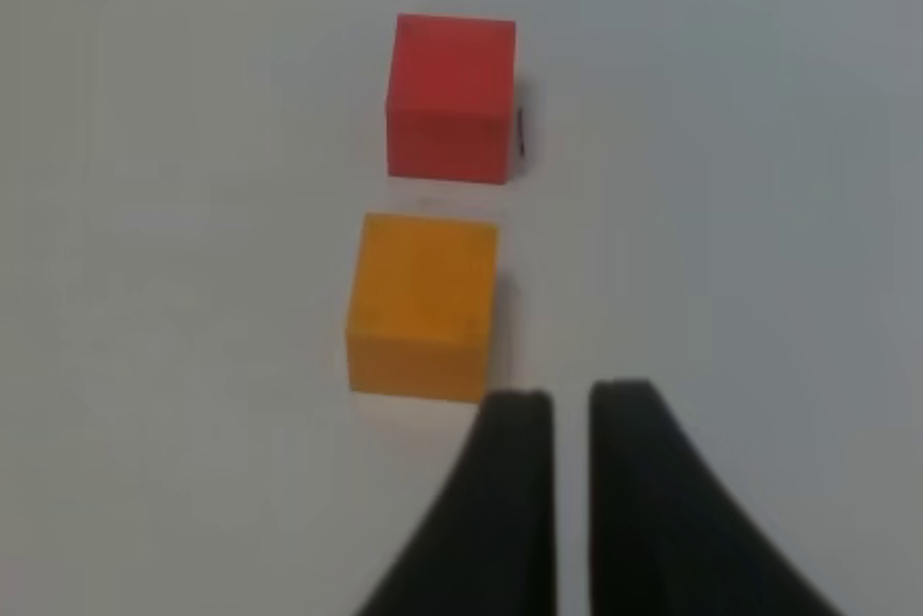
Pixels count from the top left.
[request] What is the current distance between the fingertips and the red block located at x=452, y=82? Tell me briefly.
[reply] Roughly 29.1 cm.
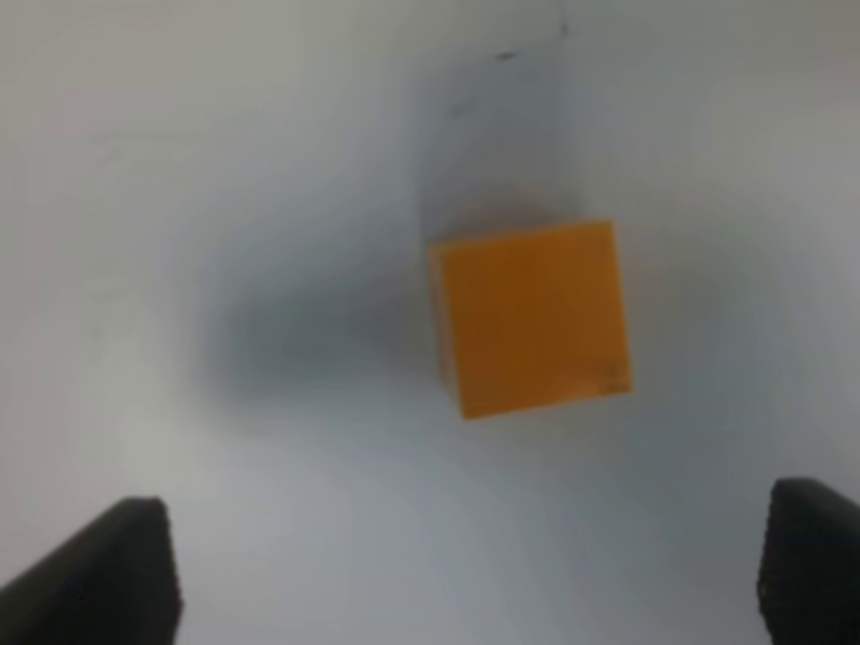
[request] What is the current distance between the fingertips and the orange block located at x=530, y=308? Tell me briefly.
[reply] Roughly 7.4 cm.
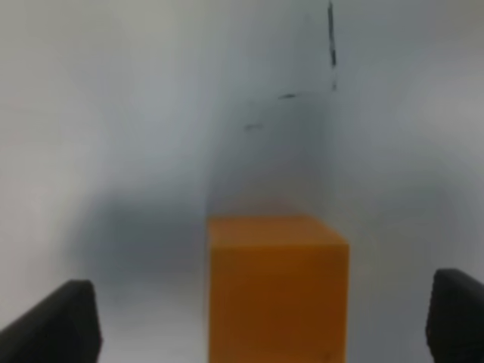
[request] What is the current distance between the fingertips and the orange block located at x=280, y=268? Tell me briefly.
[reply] Roughly 1.1 cm.
